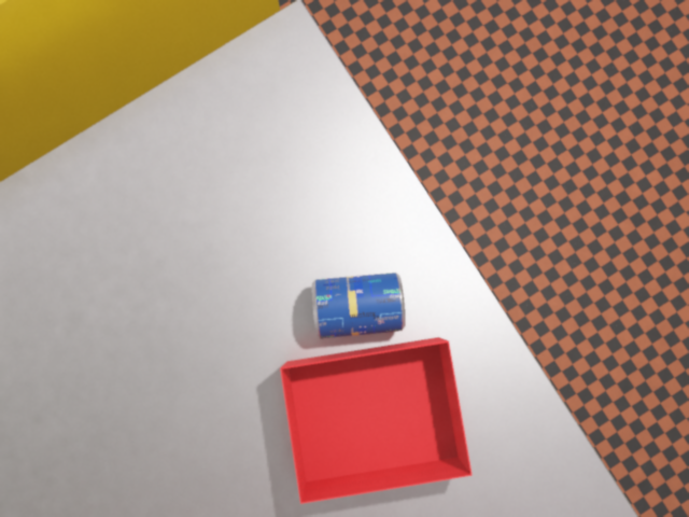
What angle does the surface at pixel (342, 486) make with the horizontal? 90 degrees
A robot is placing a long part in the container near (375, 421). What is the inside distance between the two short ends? 0.197 metres
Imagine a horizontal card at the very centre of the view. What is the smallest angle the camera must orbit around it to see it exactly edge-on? 86 degrees
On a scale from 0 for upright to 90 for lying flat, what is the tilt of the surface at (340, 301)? 79 degrees
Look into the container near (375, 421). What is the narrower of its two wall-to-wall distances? 0.153 metres
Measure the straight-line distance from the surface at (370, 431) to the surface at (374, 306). 0.176 metres
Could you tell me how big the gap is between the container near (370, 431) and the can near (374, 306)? 0.017 metres
